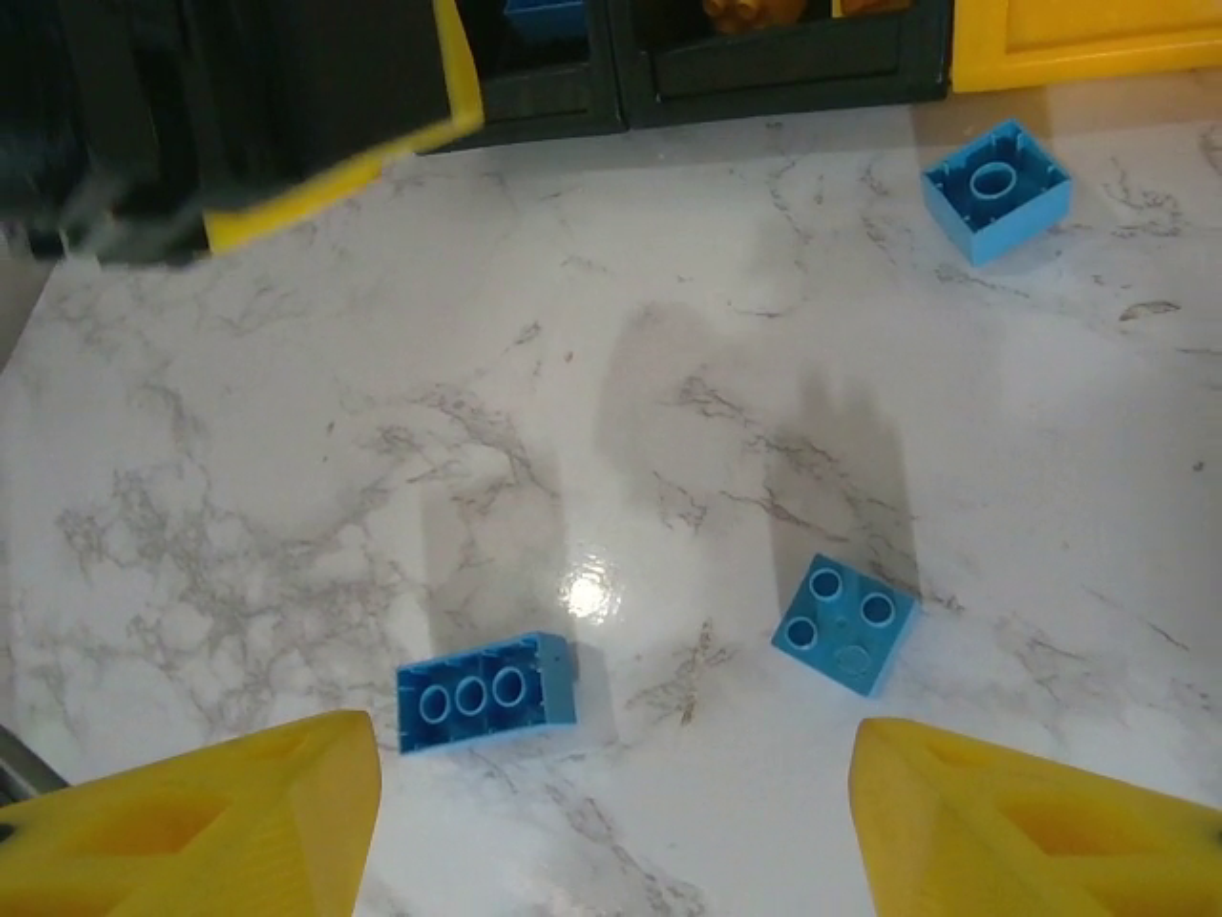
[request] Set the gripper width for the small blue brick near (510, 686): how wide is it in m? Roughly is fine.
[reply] 0.03 metres.
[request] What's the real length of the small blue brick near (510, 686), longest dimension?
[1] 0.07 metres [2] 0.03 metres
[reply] [1] 0.07 metres
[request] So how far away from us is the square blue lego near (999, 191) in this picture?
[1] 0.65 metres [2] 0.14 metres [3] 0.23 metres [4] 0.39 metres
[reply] [3] 0.23 metres
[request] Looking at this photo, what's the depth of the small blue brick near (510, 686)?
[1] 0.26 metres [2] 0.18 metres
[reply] [1] 0.26 metres
